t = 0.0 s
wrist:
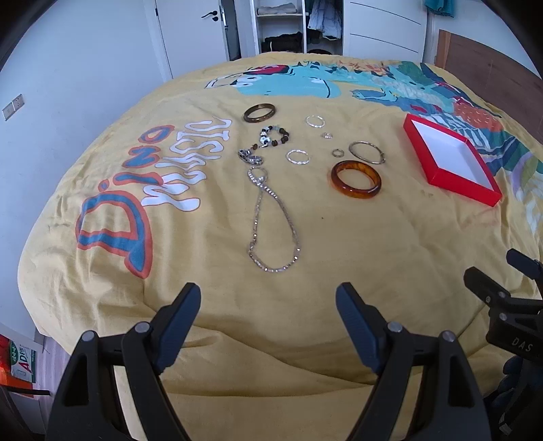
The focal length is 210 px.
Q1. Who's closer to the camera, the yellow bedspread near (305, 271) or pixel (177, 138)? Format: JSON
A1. {"answer": "yellow bedspread near (305, 271)"}

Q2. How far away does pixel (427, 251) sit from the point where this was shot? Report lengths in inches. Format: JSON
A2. {"answer_in": 8.0}

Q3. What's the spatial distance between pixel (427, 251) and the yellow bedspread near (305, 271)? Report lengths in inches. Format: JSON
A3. {"answer_in": 6.3}

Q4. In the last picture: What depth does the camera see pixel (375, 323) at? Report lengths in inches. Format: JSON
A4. {"answer_in": 2.9}

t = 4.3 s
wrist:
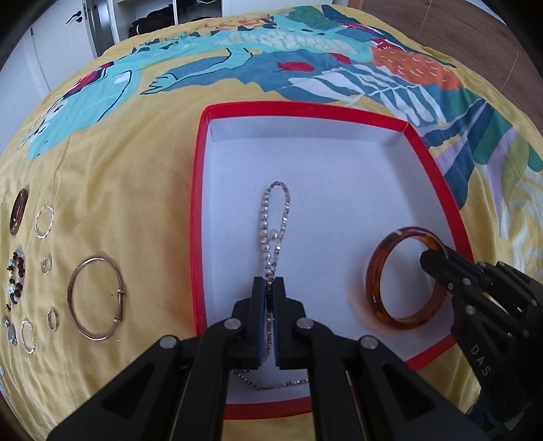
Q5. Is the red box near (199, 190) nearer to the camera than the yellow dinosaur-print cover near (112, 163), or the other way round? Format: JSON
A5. {"answer": "red box"}

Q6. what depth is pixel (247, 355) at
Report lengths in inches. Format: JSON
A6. {"answer_in": 2.4}

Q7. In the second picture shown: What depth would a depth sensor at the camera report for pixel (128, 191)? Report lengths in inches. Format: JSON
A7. {"answer_in": 5.9}

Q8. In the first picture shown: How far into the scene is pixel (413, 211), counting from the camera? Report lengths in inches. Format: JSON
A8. {"answer_in": 9.4}

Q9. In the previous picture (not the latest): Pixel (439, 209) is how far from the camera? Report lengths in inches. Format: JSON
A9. {"answer_in": 9.4}

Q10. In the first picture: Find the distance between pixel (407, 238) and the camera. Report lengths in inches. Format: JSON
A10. {"answer_in": 8.5}

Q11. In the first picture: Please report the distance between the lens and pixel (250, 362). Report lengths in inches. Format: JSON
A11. {"answer_in": 5.9}

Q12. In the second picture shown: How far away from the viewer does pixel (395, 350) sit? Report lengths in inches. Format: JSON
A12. {"answer_in": 4.4}

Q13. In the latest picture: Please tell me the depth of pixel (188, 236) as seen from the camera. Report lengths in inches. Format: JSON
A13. {"answer_in": 5.4}

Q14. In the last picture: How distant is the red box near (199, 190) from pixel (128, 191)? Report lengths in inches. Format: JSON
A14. {"answer_in": 3.4}

